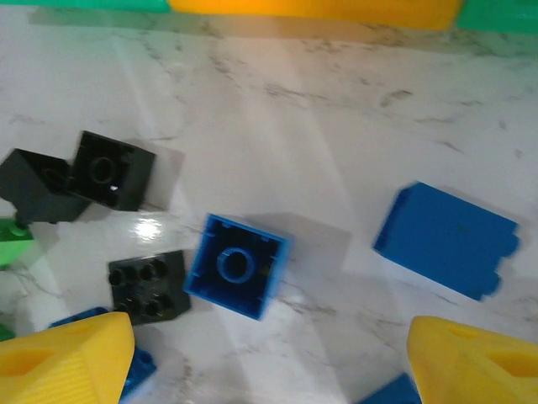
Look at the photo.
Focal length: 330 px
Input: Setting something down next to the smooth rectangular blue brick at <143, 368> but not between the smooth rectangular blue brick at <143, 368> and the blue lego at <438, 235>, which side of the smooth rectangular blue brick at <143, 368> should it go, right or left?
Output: left
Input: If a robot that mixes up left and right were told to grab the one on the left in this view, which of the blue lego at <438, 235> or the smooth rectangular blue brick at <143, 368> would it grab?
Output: the blue lego
